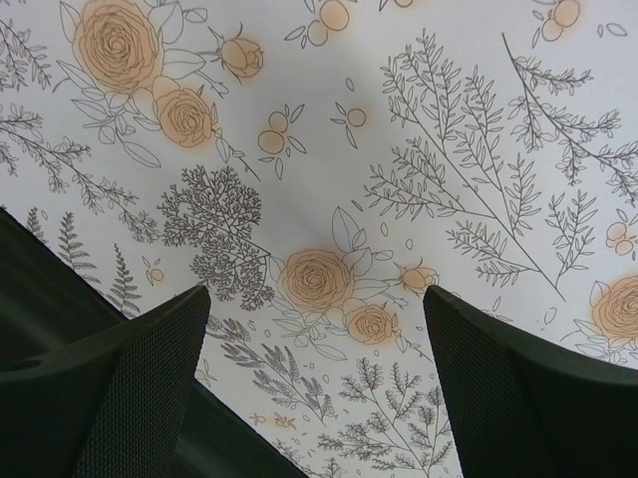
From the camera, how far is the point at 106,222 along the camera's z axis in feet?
0.693

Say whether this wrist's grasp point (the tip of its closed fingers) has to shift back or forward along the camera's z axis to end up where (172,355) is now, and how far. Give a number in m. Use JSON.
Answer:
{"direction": "back", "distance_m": 0.037}

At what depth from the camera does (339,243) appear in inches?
8.11

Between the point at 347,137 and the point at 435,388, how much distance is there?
160mm

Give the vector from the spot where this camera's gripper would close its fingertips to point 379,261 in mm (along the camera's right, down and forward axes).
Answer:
(33, -10, 59)

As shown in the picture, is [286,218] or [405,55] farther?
[286,218]

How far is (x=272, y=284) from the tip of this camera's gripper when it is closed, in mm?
74

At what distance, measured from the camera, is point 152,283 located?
225 mm

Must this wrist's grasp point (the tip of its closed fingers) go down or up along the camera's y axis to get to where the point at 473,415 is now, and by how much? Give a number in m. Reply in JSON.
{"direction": "down", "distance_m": 0.027}

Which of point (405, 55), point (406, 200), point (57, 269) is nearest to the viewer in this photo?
point (405, 55)

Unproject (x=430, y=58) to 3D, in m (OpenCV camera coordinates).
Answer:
(0.048, -0.080, 0.168)

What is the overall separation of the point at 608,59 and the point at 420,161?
0.086 m

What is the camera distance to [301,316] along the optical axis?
226mm

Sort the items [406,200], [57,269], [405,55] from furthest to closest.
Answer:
[57,269] > [406,200] > [405,55]

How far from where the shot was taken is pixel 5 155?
0.200 m

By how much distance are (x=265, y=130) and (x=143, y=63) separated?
6.3cm

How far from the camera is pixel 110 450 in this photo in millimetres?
80

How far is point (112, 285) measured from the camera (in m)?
0.227

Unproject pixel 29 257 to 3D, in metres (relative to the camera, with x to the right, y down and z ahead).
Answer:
(-0.168, 0.008, 0.224)

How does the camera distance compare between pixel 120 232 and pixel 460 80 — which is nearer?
pixel 460 80

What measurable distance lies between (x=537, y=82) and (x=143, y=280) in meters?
0.224

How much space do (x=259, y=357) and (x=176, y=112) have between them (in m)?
0.146

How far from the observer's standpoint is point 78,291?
0.231 m

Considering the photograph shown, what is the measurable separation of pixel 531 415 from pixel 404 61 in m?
0.147

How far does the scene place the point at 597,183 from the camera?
0.601ft

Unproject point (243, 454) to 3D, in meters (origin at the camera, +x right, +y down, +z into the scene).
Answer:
(-0.054, 0.150, 0.276)
